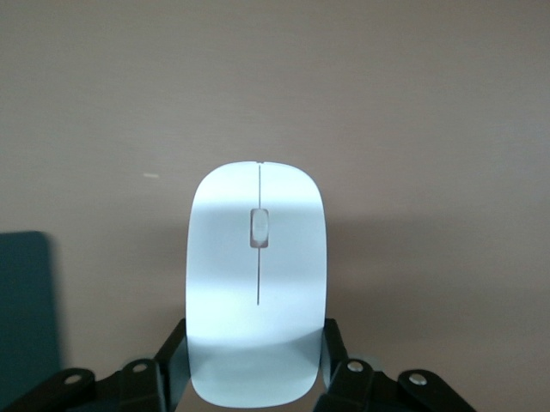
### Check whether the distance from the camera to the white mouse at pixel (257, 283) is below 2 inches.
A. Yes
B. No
B.

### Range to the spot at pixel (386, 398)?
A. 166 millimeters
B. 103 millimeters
B.

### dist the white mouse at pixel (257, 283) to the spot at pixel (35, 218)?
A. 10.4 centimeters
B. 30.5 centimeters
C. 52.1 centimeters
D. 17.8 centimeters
D.

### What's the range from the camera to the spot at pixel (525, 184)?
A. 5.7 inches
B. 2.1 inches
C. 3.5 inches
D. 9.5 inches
D.

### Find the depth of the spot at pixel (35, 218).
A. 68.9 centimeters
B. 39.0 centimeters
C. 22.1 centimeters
C.

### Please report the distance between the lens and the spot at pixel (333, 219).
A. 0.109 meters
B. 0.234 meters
B.

